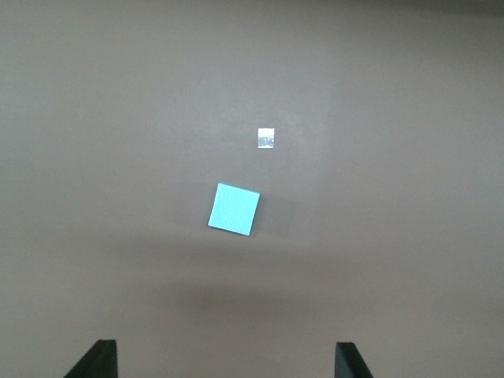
Operator: Measure how far the blue block sits above or below the gripper's centerline in the wrist view.
[A] down 34mm
[B] up 34mm
Robot: B
Operator: Report the depth value at the blue block.
[A] 788mm
[B] 513mm
[C] 217mm
[D] 333mm
Robot: B
